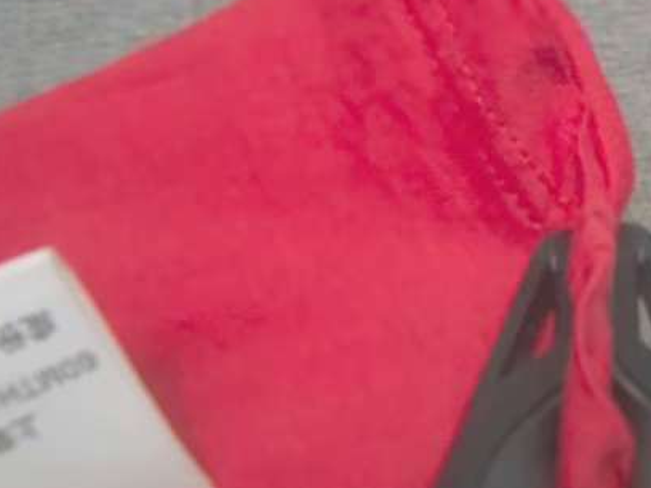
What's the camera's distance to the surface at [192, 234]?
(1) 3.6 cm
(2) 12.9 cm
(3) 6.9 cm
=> 2
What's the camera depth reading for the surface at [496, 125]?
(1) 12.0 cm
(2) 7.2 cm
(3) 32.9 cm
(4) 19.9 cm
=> 1
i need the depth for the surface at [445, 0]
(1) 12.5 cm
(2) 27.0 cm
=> 1
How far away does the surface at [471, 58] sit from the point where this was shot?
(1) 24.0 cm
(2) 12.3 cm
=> 2
